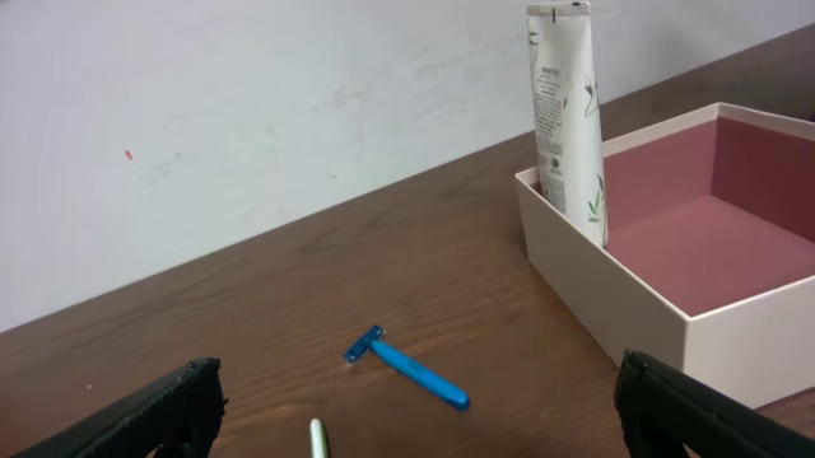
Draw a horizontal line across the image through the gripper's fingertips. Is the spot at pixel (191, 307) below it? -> No.
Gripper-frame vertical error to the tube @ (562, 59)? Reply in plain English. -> The gripper should go 5.4 cm up.
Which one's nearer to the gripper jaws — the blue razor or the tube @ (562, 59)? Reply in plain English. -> The answer is the blue razor.
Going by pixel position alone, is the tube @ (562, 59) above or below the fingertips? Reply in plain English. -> The tube @ (562, 59) appears above the fingertips in the picture.
